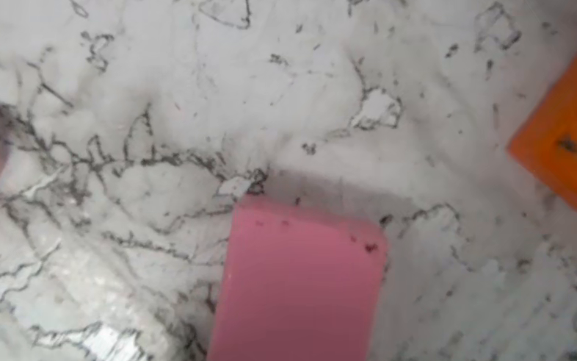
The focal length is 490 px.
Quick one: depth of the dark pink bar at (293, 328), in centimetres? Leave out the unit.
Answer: 9.1
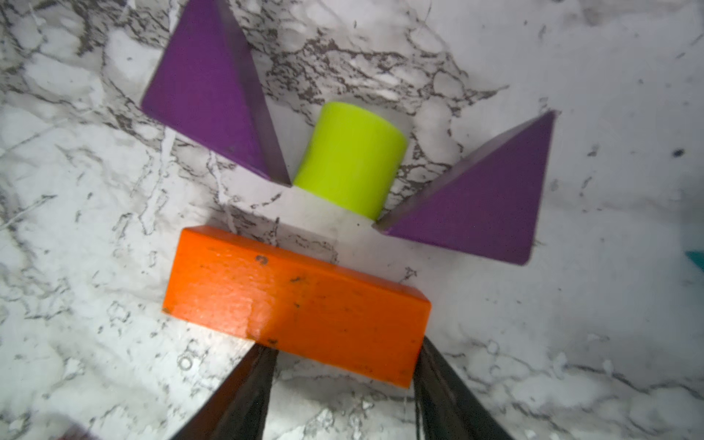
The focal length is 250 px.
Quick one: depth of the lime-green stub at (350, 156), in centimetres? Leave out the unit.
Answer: 8.0
